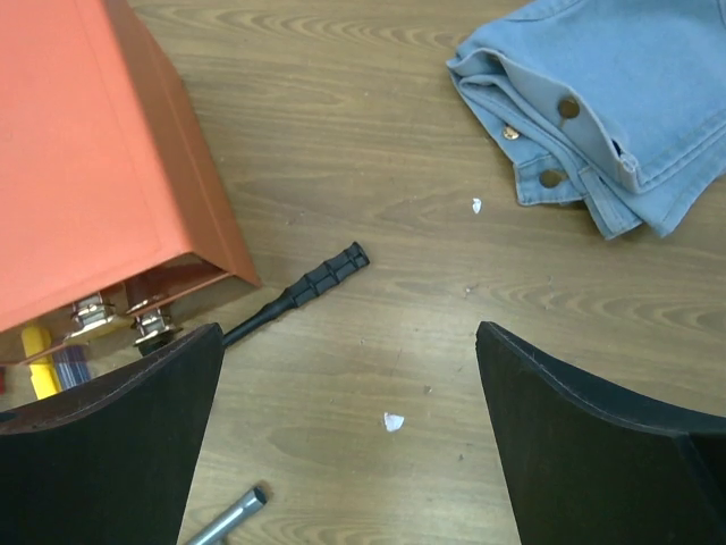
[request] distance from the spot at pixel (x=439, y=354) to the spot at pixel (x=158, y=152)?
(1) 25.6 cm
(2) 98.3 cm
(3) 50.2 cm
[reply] 1
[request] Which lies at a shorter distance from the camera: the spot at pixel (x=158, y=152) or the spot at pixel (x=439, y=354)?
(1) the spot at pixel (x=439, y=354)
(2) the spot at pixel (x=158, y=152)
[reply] 2
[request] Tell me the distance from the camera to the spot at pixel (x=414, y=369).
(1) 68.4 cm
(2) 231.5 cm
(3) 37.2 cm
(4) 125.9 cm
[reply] 3
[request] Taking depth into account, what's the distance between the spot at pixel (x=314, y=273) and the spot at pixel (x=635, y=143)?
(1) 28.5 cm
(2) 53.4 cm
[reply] 1
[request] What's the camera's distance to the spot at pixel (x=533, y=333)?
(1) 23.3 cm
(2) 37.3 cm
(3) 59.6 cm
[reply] 2
